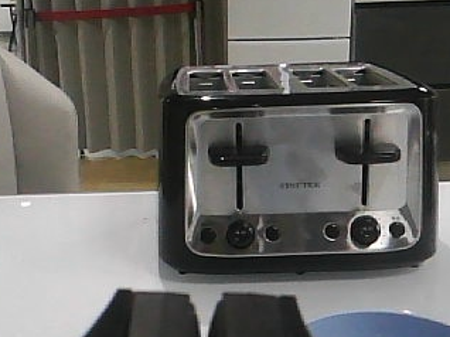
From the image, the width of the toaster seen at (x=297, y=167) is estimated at 252 mm.
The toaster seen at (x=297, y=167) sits 629 mm from the camera.
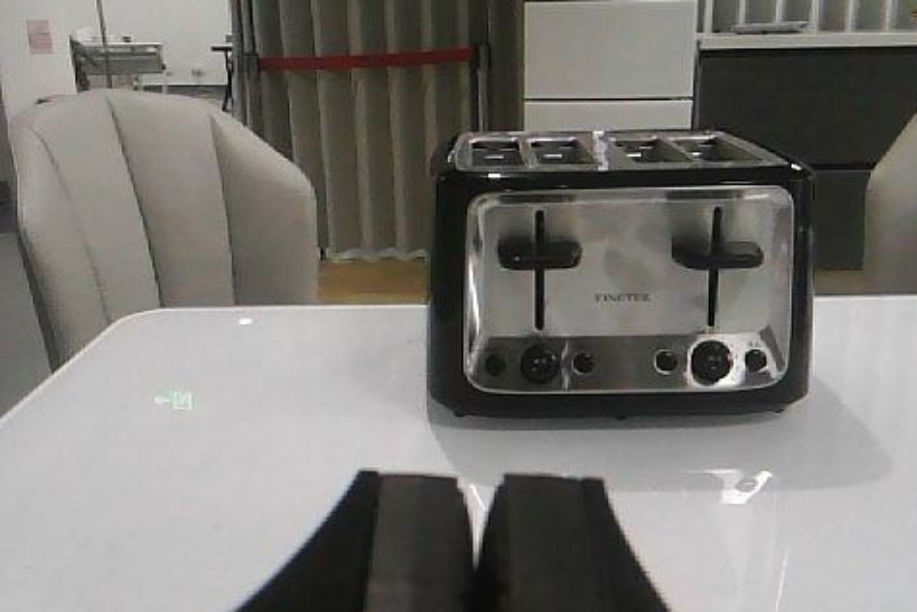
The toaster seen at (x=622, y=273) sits 624 mm from the camera.
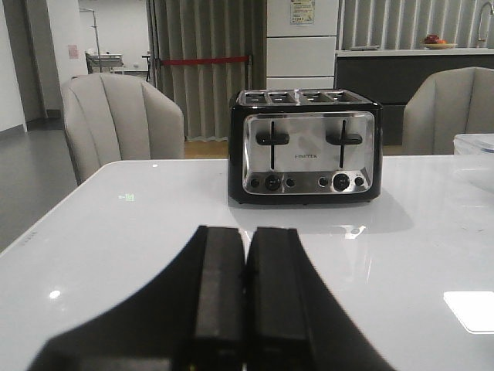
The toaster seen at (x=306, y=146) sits 623 mm from the camera.
